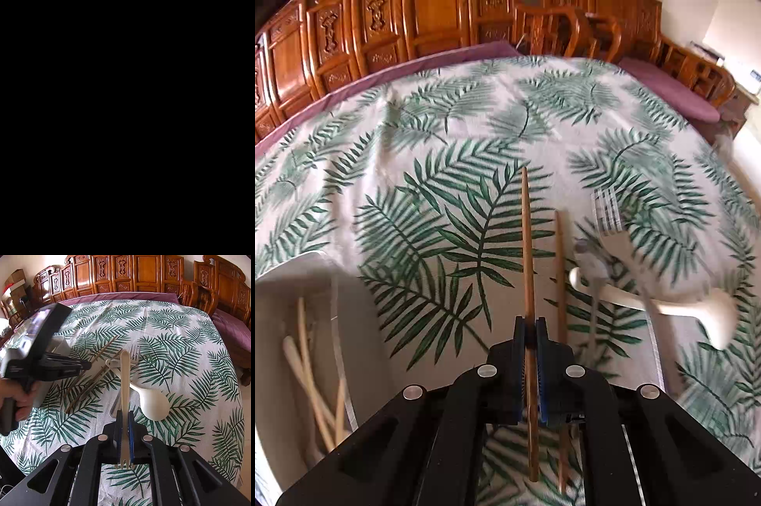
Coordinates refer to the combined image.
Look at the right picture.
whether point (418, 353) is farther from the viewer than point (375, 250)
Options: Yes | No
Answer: No
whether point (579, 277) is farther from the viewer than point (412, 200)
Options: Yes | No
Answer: No
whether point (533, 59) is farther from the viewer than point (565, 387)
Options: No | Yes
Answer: Yes
